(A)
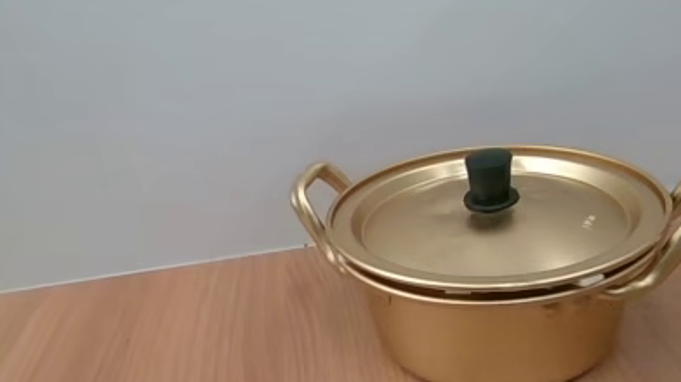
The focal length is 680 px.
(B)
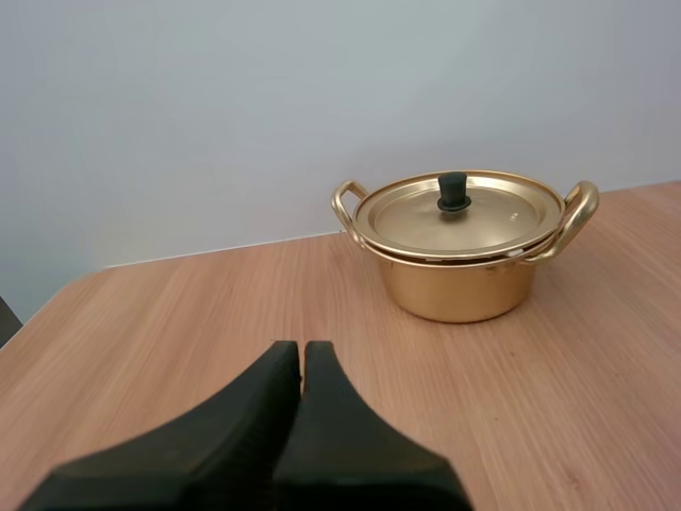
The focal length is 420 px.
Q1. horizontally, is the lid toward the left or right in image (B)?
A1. Right

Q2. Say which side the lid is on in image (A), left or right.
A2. Right

